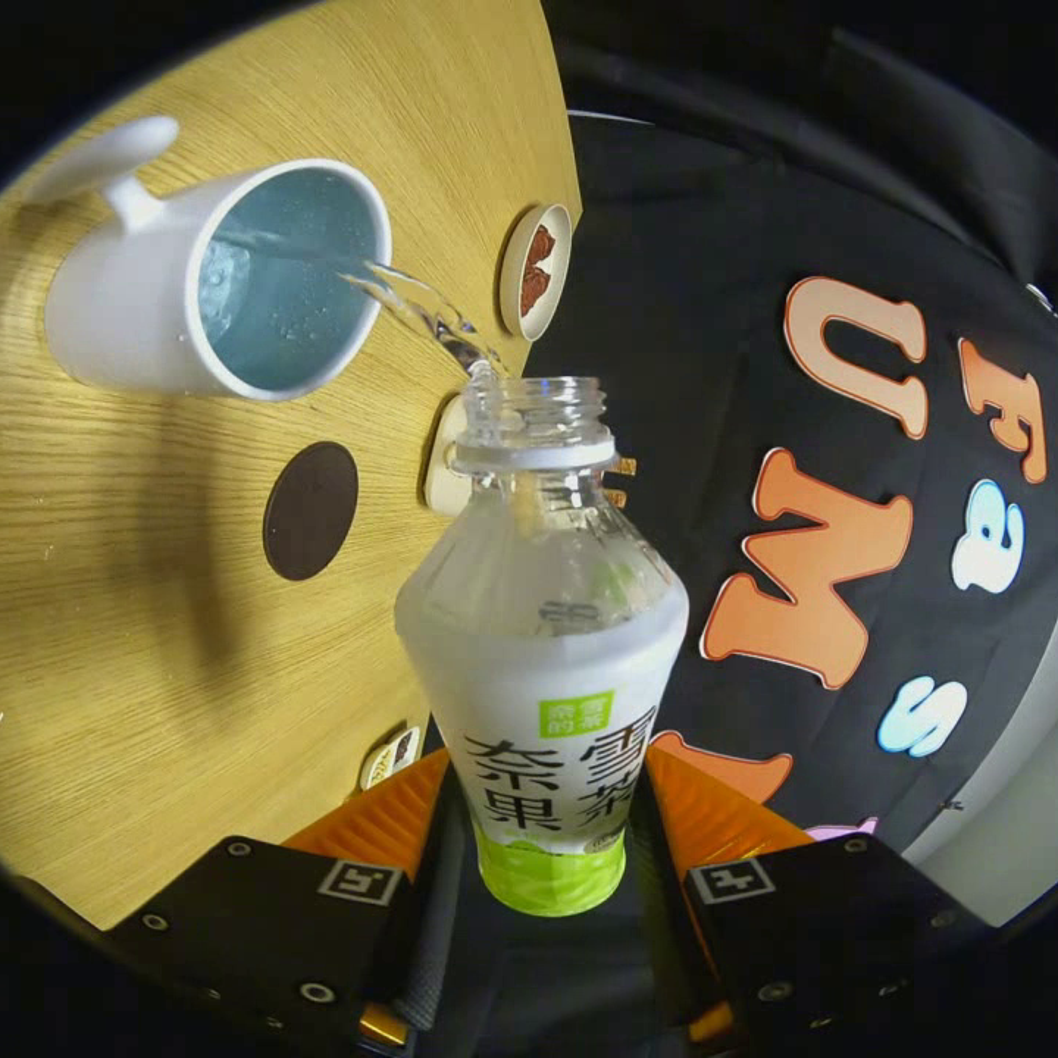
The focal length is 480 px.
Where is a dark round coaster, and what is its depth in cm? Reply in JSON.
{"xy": [319, 482], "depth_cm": 27.4}
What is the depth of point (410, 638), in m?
0.08
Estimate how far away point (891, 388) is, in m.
0.64
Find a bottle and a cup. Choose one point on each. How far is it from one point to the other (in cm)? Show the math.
Bottle: pixel (541, 604), depth ≈ 7.7 cm
Cup: pixel (181, 313), depth ≈ 5.8 cm
Offset in the image plane ≈ 8.9 cm
Depth offset = 7.7 − 5.8 = 1.9 cm
Distance = √(offset in the image plane² + depth offset²) = √(8.9² + 1.9²) = 9.1 cm
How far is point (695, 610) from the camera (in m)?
0.67
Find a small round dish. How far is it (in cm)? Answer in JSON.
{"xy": [541, 274], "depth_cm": 53.6}
